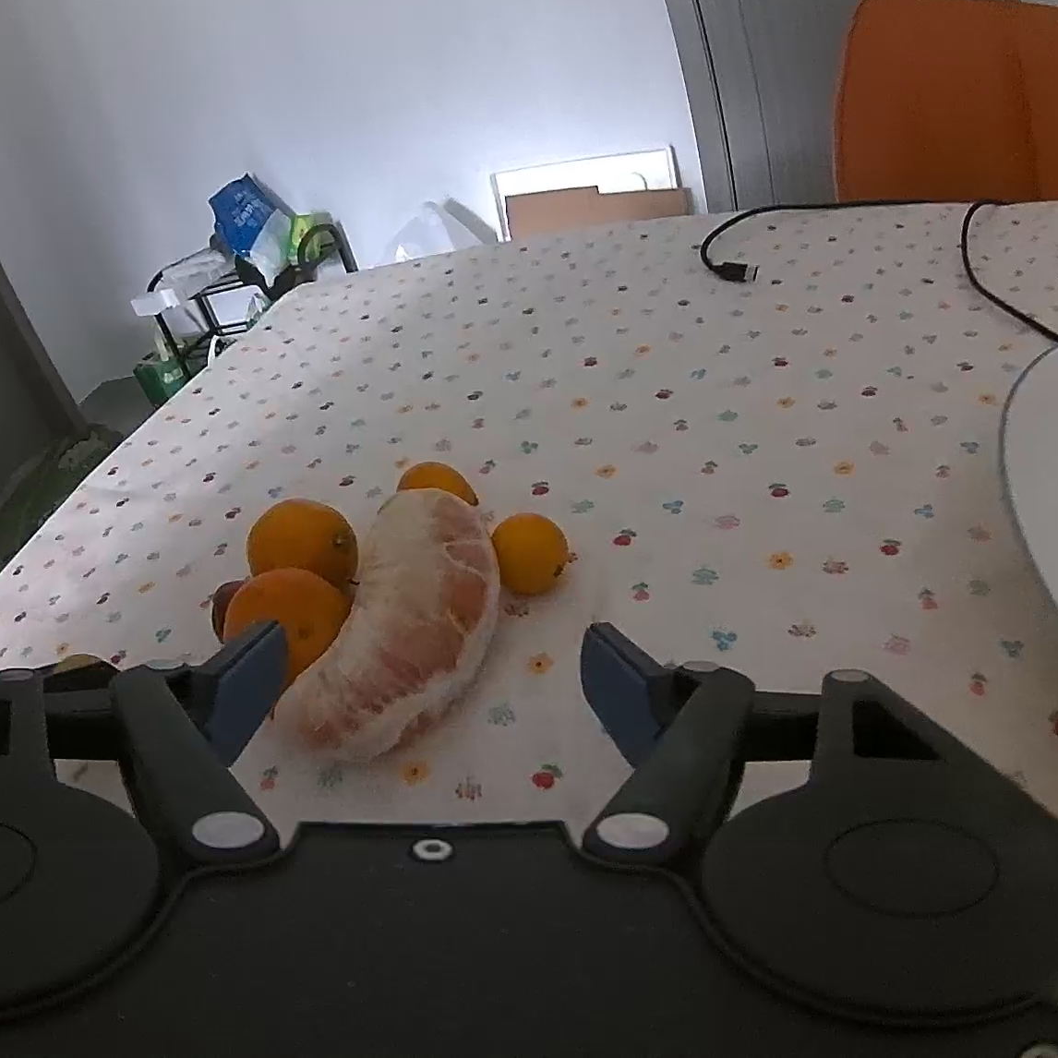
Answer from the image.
Looking at the picture, what's the actual width of the peeled pomelo segment? (Unit: cm)
4.0cm
Depth estimate for the peeled pomelo segment, please. (Unit: cm)
18.3cm
